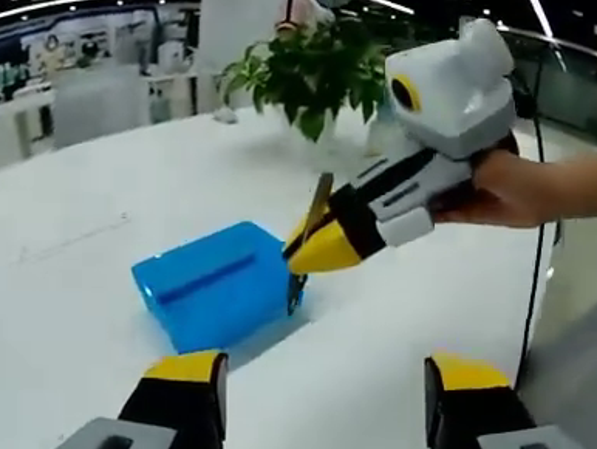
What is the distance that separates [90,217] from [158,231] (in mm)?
157

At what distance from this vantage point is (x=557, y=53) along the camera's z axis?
3.364m

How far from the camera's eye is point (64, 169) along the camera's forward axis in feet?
2.214

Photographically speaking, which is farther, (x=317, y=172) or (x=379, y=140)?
(x=379, y=140)

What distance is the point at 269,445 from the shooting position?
0.229 meters

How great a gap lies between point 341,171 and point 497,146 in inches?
21.38

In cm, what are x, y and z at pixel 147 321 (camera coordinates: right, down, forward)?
(-17.2, 11.2, 33.5)

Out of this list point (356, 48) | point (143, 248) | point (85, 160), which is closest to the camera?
point (143, 248)

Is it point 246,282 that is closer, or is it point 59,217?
point 246,282

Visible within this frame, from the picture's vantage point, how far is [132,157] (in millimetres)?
752

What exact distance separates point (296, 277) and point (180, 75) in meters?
2.640

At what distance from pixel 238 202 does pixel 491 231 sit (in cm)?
46.4

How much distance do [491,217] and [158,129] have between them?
99.9cm

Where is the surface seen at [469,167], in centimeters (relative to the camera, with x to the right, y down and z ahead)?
(10.4, -3.3, 17.8)

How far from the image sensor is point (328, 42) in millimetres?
630

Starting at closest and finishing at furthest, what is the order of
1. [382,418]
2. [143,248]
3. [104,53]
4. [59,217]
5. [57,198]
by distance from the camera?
1. [382,418]
2. [143,248]
3. [59,217]
4. [57,198]
5. [104,53]

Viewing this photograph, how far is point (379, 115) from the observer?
0.758m

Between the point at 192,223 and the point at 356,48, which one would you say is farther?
the point at 356,48

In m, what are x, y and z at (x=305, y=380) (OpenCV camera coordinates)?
(0.004, 0.149, 0.289)

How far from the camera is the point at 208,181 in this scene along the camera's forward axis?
2.113 ft

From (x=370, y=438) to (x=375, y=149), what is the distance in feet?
2.262

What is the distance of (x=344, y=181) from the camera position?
67.7 cm

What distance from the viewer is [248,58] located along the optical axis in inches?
27.63
